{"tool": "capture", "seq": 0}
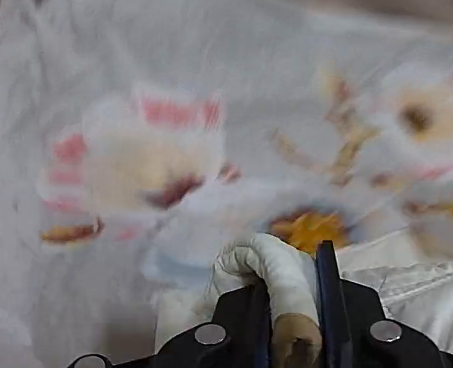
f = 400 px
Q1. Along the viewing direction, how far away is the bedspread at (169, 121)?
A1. 382 mm

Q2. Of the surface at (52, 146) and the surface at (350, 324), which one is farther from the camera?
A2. the surface at (52, 146)

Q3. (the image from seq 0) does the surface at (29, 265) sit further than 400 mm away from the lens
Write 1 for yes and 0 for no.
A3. 0

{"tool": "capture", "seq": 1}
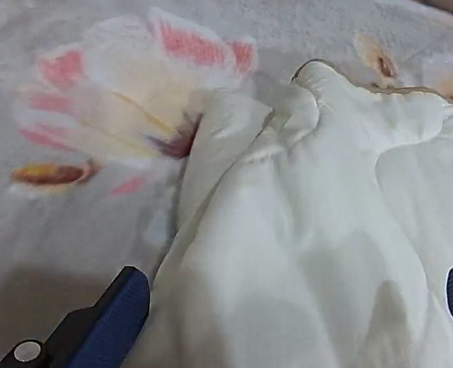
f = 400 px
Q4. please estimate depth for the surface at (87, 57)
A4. 285 mm

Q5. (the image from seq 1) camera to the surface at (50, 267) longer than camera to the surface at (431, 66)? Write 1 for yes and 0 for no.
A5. 0

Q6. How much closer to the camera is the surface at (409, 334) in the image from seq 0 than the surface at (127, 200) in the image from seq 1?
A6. 156 mm

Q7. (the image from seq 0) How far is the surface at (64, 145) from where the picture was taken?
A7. 365 mm

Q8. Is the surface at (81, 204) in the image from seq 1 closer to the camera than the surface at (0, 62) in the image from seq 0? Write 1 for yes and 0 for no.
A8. 1

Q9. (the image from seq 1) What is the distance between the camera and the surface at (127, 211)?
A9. 224 mm

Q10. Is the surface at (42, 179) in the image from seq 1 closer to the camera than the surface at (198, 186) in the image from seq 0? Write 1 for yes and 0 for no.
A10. 1

